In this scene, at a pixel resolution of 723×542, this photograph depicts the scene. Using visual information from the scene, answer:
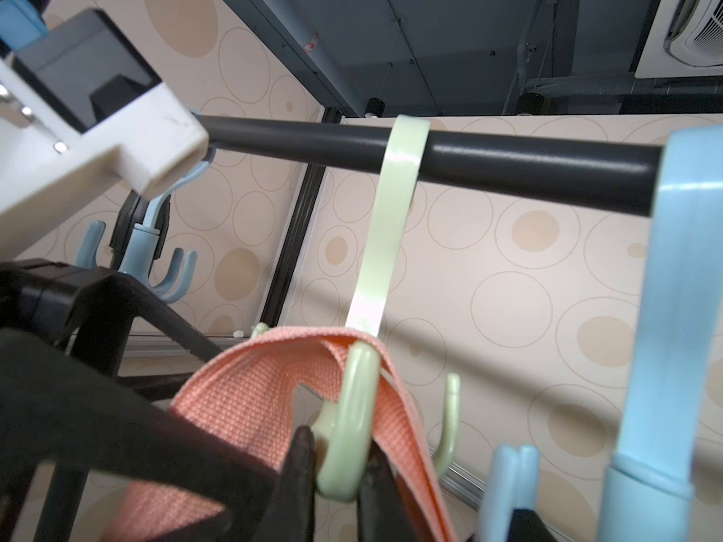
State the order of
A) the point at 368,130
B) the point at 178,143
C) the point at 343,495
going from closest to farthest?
the point at 343,495, the point at 178,143, the point at 368,130

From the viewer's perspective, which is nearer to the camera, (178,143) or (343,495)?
(343,495)

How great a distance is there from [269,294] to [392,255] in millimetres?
617

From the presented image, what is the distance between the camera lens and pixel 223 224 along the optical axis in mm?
544

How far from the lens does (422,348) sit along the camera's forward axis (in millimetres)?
519

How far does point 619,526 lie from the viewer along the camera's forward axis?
84mm

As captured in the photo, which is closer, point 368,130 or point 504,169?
point 504,169

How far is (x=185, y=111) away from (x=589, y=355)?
496mm

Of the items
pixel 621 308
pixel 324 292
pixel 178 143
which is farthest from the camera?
pixel 324 292

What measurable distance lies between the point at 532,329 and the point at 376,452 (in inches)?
17.09

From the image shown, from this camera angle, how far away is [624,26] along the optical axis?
1858 mm

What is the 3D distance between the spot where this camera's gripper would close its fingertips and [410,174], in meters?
0.086

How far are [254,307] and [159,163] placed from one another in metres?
0.602

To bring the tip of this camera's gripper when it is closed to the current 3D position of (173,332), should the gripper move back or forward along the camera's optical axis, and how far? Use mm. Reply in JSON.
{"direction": "forward", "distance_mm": 61}

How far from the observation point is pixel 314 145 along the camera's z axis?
5.79 inches

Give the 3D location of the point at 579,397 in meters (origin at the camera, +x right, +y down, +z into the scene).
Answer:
(0.277, 0.150, 0.413)

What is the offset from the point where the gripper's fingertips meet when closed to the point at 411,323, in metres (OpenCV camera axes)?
(0.092, 0.034, 0.440)

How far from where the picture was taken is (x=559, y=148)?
0.336 feet

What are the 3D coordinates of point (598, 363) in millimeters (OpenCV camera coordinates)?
(297, 109, 409)

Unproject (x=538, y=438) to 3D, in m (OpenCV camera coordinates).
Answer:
(0.234, 0.208, 0.427)

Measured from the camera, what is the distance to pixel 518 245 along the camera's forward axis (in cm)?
47.4

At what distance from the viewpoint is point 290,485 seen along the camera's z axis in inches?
2.70

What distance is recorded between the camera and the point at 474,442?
463 millimetres

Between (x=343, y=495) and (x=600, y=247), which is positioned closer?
(x=343, y=495)

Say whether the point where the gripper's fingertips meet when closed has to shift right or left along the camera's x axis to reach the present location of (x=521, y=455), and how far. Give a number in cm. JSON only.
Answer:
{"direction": "right", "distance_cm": 5.2}

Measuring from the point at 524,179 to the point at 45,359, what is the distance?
0.135m

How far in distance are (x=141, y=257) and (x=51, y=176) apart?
0.435 feet
